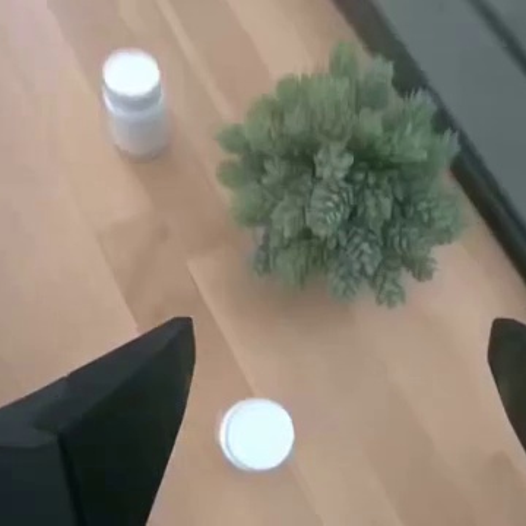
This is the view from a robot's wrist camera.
Q: If the plant stays put, which way does the bottle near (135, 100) go to reach it, right or left?
A: Right
Q: I'm curious, is the bottle narrower than 0.02 m? (yes/no)
A: No
